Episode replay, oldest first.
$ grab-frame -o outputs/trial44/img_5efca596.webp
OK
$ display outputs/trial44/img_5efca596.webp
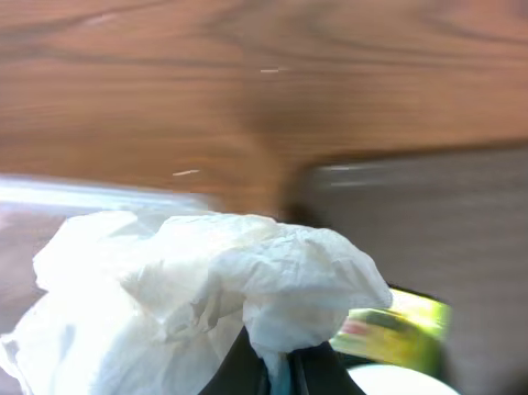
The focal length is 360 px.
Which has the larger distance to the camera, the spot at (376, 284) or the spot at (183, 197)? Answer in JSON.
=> {"estimate": "spot at (183, 197)"}
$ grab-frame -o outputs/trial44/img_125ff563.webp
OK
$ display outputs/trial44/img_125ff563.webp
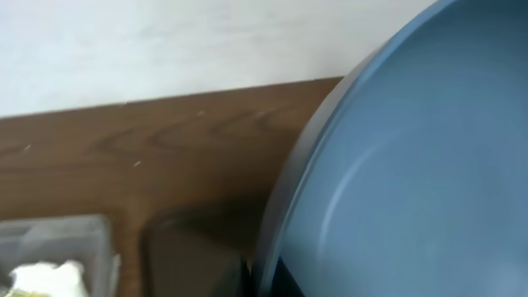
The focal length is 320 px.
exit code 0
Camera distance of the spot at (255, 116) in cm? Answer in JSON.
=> {"estimate_cm": 62.4}
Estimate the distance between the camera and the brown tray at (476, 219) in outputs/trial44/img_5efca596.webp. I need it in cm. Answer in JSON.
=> {"estimate_cm": 27.7}
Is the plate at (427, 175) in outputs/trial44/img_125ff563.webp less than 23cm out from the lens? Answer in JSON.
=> {"estimate": true}
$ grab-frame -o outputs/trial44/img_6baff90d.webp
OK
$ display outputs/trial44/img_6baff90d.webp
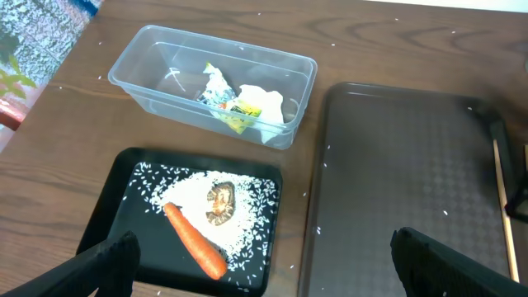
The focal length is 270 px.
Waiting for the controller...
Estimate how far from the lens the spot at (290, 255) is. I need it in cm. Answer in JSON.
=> {"estimate_cm": 38.4}
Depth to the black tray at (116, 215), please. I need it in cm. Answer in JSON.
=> {"estimate_cm": 42.1}
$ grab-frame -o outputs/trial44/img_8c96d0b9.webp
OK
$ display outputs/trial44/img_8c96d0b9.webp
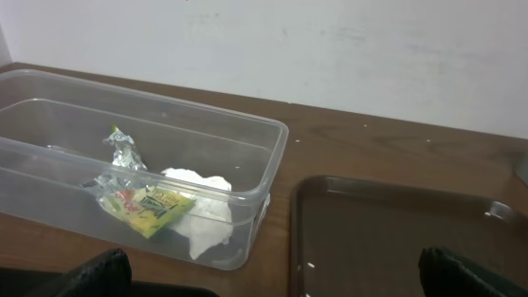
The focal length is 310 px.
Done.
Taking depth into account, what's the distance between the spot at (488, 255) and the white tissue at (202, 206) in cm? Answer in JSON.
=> {"estimate_cm": 31.3}
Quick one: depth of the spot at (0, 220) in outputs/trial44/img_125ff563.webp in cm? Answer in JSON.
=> {"estimate_cm": 43.6}
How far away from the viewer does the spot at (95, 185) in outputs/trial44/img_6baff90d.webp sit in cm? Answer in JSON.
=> {"estimate_cm": 44.8}
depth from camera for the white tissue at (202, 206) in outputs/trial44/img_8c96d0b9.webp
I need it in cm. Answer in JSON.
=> {"estimate_cm": 23.0}
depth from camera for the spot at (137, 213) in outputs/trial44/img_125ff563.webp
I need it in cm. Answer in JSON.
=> {"estimate_cm": 47.1}
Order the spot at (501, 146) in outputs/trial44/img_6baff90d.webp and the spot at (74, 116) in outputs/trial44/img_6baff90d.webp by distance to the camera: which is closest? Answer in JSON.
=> {"estimate": "spot at (501, 146) in outputs/trial44/img_6baff90d.webp"}
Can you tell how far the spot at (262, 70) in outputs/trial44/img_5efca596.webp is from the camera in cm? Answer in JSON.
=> {"estimate_cm": 33.0}
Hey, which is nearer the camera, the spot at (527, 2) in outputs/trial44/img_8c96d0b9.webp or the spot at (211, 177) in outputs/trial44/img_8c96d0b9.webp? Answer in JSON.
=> {"estimate": "spot at (211, 177) in outputs/trial44/img_8c96d0b9.webp"}
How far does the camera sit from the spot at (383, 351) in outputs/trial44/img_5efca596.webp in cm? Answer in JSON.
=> {"estimate_cm": 26.4}
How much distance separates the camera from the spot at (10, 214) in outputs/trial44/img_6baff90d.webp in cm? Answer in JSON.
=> {"estimate_cm": 43.7}
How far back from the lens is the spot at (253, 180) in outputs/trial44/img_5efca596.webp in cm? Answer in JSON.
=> {"estimate_cm": 30.9}
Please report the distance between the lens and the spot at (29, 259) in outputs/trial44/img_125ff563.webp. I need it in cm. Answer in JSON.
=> {"estimate_cm": 39.0}
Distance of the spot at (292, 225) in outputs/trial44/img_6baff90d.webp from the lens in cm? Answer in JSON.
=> {"estimate_cm": 40.1}
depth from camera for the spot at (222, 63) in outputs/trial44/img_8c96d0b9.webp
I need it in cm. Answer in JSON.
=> {"estimate_cm": 59.0}
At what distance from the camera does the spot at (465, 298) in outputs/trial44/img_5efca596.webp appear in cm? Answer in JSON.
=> {"estimate_cm": 26.7}
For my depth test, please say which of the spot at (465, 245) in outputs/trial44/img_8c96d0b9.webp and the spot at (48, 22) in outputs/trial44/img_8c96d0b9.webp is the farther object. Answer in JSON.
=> {"estimate": "spot at (48, 22) in outputs/trial44/img_8c96d0b9.webp"}
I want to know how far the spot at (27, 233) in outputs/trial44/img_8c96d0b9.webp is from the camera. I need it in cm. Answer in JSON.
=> {"estimate_cm": 28.7}
